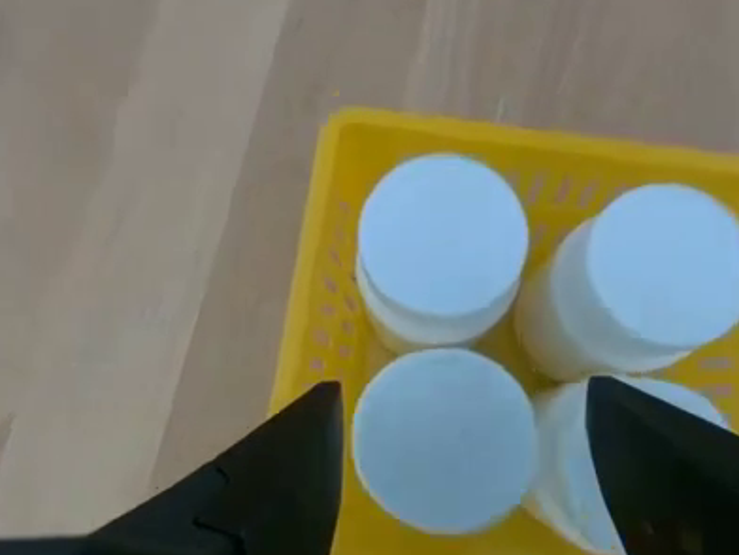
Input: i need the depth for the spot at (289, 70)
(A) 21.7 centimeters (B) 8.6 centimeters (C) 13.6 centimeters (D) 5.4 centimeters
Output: A
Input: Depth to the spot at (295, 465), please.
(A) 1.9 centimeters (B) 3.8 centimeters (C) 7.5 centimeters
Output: C
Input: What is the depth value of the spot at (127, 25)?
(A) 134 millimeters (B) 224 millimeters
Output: B
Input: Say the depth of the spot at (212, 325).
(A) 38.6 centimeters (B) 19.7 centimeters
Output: B
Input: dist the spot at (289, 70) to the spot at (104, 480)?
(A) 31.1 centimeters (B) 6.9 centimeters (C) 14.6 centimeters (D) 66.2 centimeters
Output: C
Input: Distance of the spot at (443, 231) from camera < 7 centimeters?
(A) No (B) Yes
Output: A
